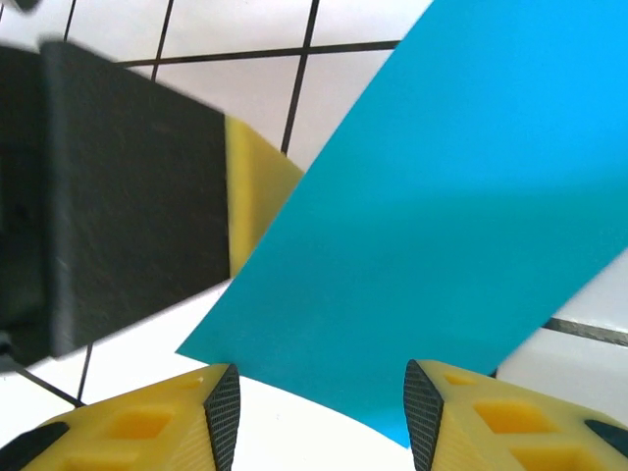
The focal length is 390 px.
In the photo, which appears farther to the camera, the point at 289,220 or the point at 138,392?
the point at 289,220

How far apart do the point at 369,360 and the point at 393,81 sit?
0.351 ft

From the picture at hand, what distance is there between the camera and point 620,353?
117 millimetres

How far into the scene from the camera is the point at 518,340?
128mm

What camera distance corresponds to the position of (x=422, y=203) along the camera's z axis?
14.2 centimetres

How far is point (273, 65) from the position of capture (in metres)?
0.189

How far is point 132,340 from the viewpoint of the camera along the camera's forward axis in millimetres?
204

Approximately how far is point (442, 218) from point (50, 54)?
12.0cm

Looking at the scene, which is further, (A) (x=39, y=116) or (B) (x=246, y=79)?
(B) (x=246, y=79)

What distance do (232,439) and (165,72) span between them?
205 mm

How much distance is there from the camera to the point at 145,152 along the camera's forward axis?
0.075 meters

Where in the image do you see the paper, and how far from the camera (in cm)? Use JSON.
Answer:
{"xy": [442, 216], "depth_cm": 14.0}

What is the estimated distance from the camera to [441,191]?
0.141 m

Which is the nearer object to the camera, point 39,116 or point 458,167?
point 39,116

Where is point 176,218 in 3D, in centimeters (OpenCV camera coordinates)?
(-2.7, -0.4, 7.7)

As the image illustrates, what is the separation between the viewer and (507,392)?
0.072 metres

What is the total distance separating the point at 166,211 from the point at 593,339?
130 mm

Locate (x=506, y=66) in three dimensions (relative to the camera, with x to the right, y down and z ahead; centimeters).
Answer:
(6.9, -6.2, 13.7)
